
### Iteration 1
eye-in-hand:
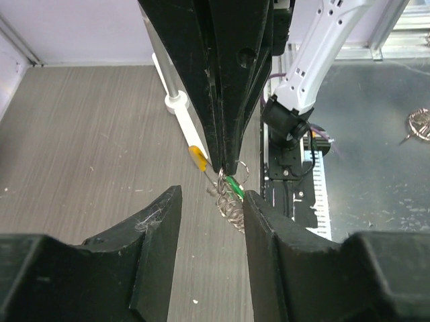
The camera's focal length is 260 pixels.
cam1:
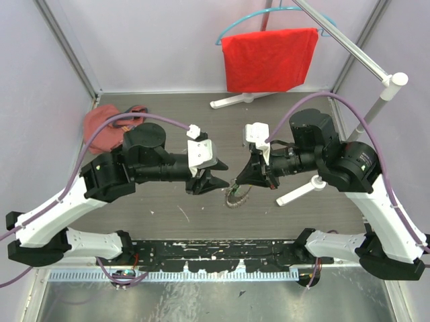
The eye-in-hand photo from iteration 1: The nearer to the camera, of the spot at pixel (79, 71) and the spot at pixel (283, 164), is the spot at pixel (283, 164).

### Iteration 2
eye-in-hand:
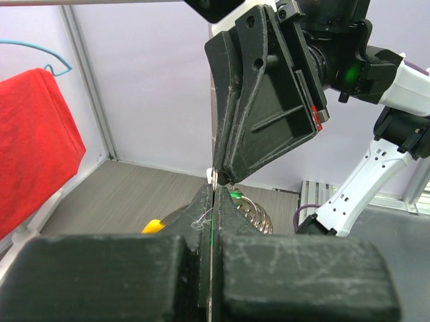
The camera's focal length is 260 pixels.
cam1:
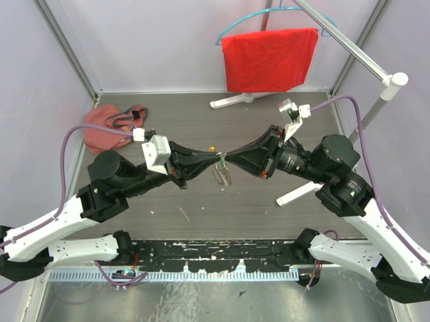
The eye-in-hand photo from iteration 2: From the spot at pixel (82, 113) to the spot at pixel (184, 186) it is 16 inches.
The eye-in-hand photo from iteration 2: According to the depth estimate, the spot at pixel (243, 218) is 4 inches from the camera.
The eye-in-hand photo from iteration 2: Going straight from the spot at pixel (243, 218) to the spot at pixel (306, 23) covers 8 inches.
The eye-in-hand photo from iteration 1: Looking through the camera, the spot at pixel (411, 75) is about 26 inches away.
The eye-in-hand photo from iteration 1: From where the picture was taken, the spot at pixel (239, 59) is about 4 inches away.
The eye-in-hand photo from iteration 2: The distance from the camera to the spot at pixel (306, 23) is 9 inches.
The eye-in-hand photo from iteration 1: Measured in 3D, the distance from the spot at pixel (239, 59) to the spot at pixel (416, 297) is 4 inches.
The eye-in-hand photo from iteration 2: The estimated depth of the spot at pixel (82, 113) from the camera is 34 inches.
